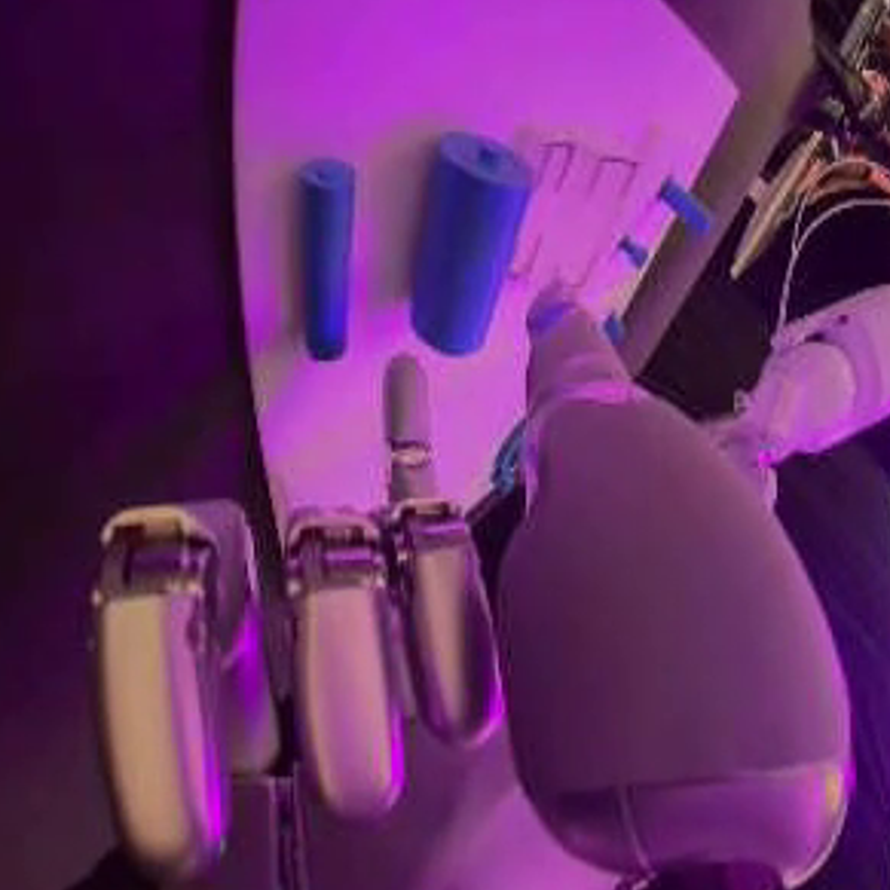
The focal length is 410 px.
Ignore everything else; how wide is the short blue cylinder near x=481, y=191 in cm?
2.9 centimetres

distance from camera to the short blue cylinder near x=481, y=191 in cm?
11.1 centimetres

